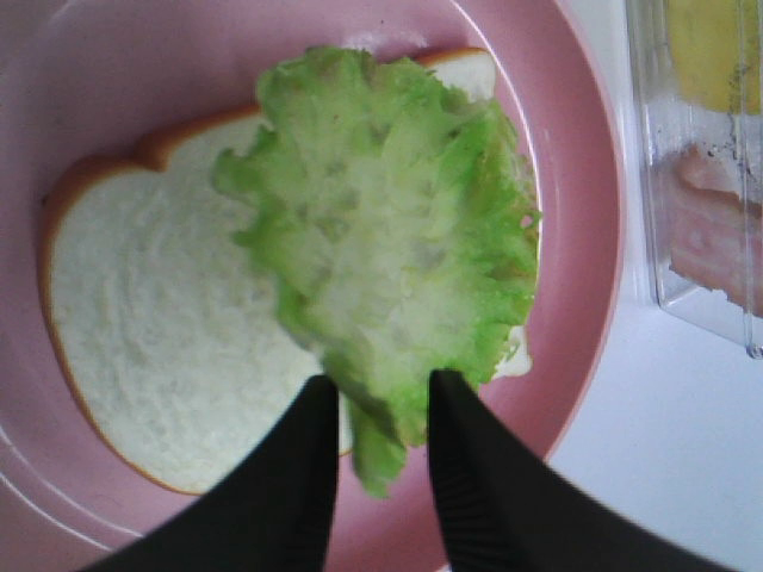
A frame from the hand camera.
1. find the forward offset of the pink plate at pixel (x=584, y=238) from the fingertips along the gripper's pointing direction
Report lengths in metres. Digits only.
0.09
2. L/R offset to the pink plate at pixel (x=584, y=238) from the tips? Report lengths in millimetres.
right: 72
